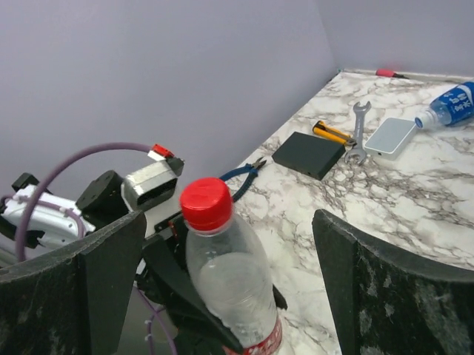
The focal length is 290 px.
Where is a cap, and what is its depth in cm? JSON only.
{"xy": [206, 199], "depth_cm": 16.8}
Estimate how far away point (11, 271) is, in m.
0.078
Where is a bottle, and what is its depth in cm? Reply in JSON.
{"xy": [226, 258], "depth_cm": 19.1}
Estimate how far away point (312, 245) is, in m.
0.565
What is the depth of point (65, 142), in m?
0.643
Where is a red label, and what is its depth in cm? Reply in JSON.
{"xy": [270, 344], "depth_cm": 24.1}
